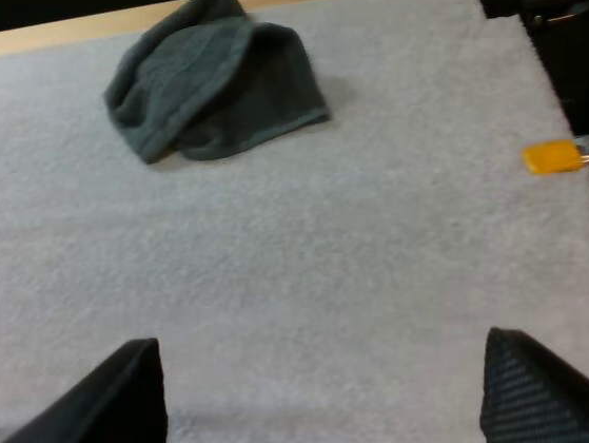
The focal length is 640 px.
**Check: pixel (72,361) nearer than 20 cm to camera? (yes/no)**
No

**Which is nearer in depth, pixel (106,351) or pixel (380,51)?**
Pixel (106,351)

**Is pixel (359,413) less than 20 cm away from where the picture was taken? (yes/no)**
No

**What is the distance between the camera and pixel (364,93)? Round it.**
56 cm

**I want to know how far pixel (369,383) is from the camera. Round it.**
37 cm

